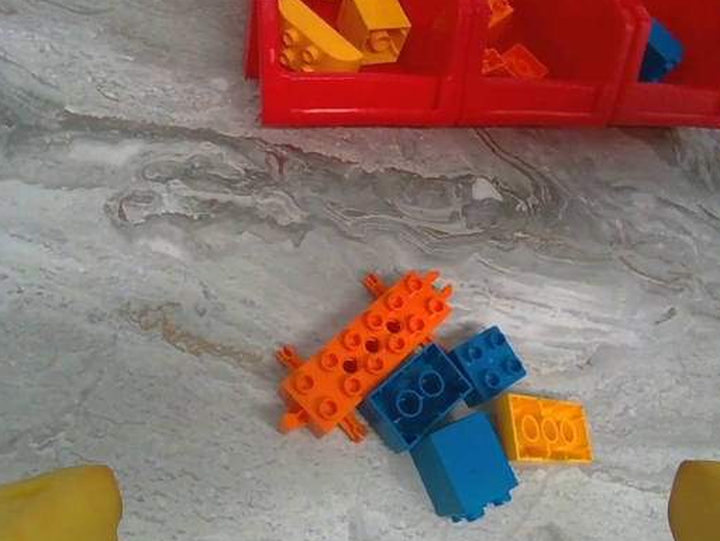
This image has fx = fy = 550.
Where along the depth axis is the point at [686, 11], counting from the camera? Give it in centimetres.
about 43.4 centimetres

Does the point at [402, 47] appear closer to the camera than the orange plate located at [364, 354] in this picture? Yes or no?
no

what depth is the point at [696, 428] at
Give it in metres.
about 0.328 metres

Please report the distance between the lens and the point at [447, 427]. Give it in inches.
about 10.0 inches

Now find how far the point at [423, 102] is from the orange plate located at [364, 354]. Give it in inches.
about 6.2 inches

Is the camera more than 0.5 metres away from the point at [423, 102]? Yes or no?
no

